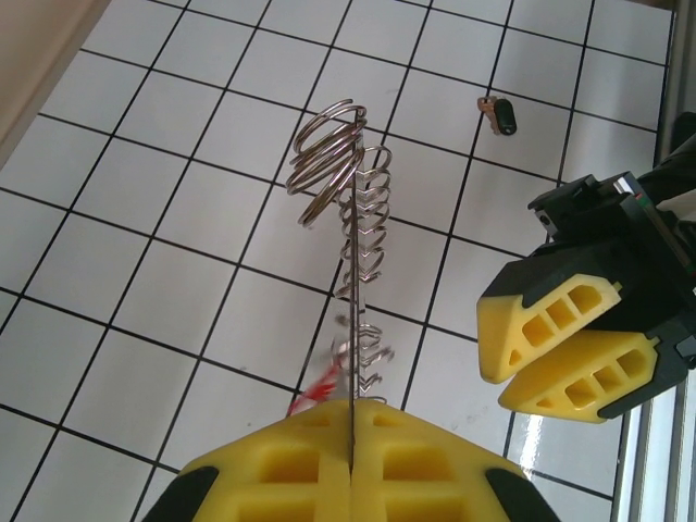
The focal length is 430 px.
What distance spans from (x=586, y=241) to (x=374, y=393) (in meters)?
0.265

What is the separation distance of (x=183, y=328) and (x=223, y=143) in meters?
0.214

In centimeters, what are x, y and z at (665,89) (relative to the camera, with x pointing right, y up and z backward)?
(38.8, 21.1, -51.7)

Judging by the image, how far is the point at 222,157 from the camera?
48.6 cm

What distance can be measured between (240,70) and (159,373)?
0.363 metres

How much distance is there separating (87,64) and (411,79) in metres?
0.399

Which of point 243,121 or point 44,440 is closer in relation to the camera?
point 44,440

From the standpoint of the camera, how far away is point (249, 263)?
0.447 m

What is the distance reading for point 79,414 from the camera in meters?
0.402

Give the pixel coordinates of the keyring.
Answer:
(502, 116)

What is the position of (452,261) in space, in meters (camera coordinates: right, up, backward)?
(0.111, 0.002, -0.448)

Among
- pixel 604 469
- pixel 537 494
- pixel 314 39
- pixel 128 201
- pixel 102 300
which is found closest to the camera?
pixel 537 494

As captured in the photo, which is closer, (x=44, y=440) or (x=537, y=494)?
(x=537, y=494)

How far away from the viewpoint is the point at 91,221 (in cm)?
46.2

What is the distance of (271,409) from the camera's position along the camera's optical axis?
403 mm

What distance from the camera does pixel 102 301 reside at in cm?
43.5

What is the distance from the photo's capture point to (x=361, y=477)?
0.205ft

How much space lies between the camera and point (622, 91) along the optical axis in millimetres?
513

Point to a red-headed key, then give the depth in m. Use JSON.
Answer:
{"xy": [313, 387], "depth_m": 0.410}
